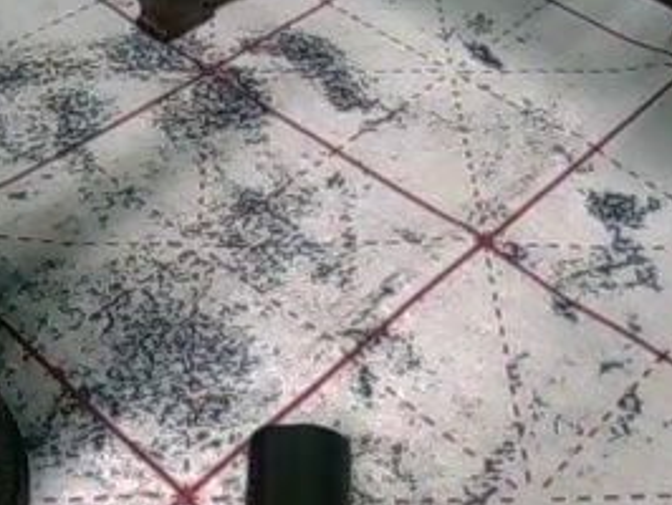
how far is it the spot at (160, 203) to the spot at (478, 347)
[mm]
85 millimeters.
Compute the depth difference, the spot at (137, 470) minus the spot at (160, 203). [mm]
-53 millimeters.
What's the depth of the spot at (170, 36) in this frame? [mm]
293 millimeters.
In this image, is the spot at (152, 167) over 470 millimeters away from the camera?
Nope.
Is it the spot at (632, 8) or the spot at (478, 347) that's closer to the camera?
The spot at (478, 347).
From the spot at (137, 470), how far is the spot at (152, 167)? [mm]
89 millimeters.
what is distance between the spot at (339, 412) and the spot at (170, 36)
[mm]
139 millimeters.
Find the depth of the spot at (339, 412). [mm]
205 millimeters.
